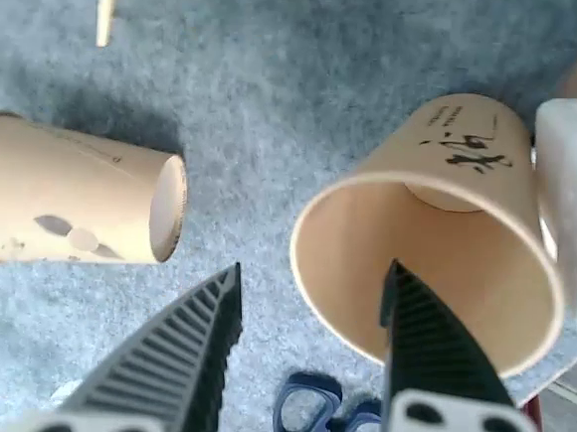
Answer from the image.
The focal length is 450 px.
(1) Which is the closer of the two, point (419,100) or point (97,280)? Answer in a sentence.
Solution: Looking at point (419,100) and point (97,280), what sits nearer the lens is point (419,100).
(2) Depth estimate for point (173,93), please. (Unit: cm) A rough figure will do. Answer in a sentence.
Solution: Point (173,93) appears at a camera distance of 22 cm.
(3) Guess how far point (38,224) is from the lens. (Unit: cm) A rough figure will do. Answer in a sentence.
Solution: Point (38,224) sits 19 cm from the camera.
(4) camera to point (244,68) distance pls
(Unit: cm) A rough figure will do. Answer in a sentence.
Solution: From where the picture was taken, point (244,68) is about 20 cm away.
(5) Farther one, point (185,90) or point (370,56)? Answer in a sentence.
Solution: Seen from the camera, of point (185,90) and point (370,56) the further one is point (185,90).
